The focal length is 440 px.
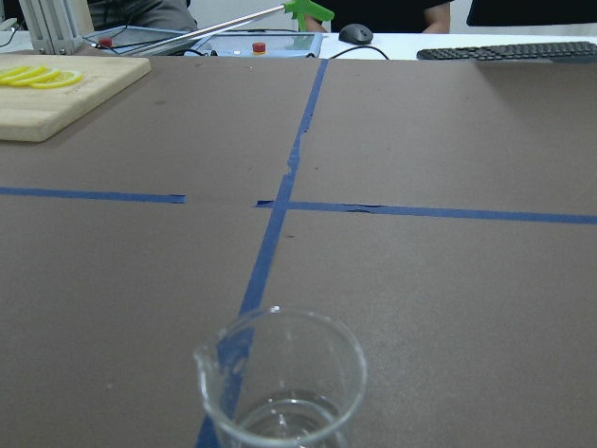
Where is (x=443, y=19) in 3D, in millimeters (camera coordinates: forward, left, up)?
(1499, -500, 704)

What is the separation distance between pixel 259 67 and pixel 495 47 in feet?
2.291

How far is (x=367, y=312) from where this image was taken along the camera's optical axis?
0.230 meters

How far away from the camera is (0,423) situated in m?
0.182

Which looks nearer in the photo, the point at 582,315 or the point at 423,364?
the point at 423,364

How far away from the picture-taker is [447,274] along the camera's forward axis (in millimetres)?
253

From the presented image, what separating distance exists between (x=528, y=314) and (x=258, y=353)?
0.460 ft

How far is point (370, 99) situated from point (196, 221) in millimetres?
284

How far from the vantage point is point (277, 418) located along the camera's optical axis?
18.2cm

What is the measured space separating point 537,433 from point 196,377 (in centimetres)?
14.5

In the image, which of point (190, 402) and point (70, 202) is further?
point (70, 202)

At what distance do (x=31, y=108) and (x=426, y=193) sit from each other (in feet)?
1.274

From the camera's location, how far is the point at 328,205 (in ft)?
1.038

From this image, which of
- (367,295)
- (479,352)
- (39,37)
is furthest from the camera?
(39,37)

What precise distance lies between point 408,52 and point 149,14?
92.9 cm

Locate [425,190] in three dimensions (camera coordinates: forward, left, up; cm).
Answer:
(33.0, -9.6, 2.5)

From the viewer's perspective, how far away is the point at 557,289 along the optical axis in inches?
9.49

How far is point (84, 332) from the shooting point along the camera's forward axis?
22.1cm

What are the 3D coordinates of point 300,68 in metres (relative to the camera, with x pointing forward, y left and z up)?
(0.598, -0.003, 0.213)

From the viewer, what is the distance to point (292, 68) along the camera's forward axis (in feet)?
1.966

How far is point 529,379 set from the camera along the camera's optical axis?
0.640ft

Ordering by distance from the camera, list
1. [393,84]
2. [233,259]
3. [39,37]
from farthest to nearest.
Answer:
[39,37]
[393,84]
[233,259]

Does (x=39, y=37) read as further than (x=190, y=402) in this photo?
Yes
